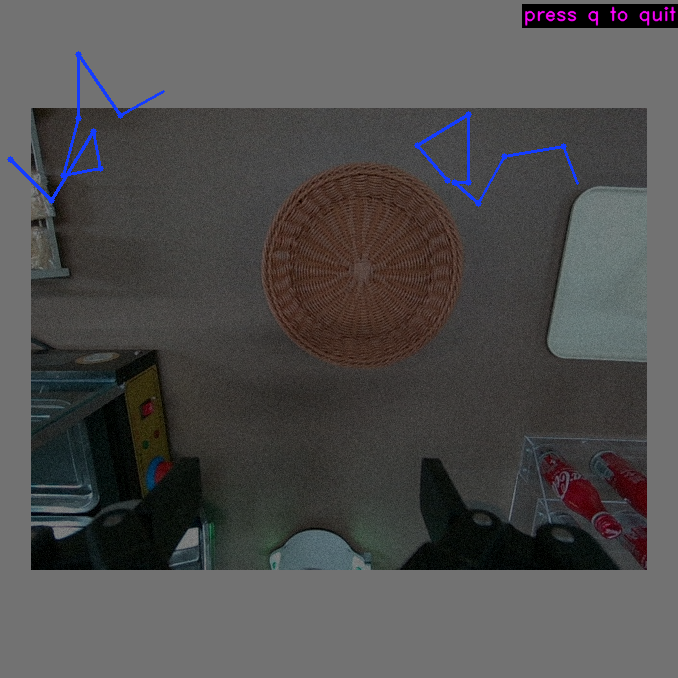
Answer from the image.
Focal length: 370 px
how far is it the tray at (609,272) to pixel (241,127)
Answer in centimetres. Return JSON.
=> {"value_cm": 60.7}
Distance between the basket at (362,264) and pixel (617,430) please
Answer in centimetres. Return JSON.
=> {"value_cm": 53.8}
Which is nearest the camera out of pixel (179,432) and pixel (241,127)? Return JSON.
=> {"value": "pixel (241,127)"}
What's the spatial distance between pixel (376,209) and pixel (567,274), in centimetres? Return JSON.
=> {"value_cm": 32.0}
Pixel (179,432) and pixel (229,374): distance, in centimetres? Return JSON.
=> {"value_cm": 15.2}
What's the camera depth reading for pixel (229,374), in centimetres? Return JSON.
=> {"value_cm": 64.8}
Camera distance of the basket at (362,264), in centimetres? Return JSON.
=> {"value_cm": 58.7}
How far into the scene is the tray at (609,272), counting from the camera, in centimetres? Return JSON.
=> {"value_cm": 58.4}
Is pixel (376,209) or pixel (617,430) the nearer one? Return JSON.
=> {"value": "pixel (376,209)"}
